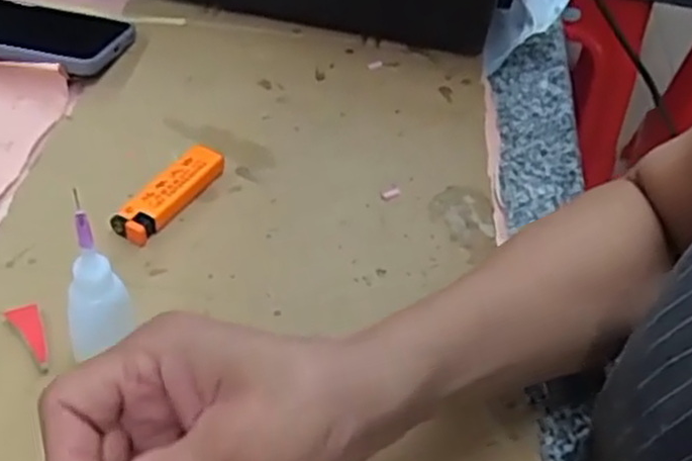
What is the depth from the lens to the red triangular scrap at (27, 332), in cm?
38.0
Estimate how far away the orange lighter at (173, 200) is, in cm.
45.6
